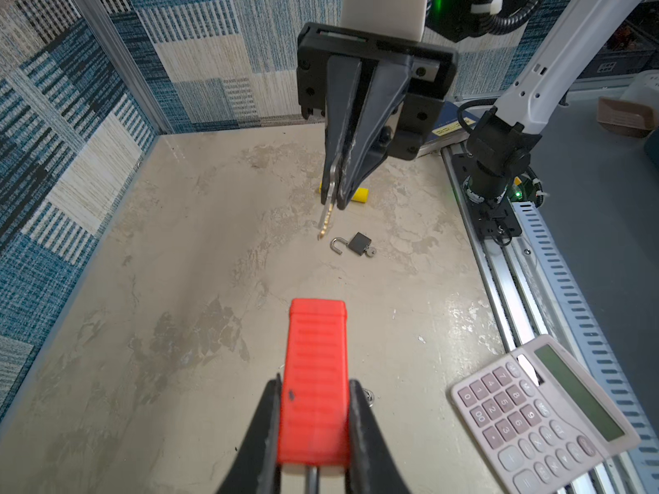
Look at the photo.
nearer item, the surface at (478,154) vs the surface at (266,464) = The surface at (266,464)
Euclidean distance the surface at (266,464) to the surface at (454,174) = 0.60 m
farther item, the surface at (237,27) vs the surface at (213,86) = The surface at (213,86)
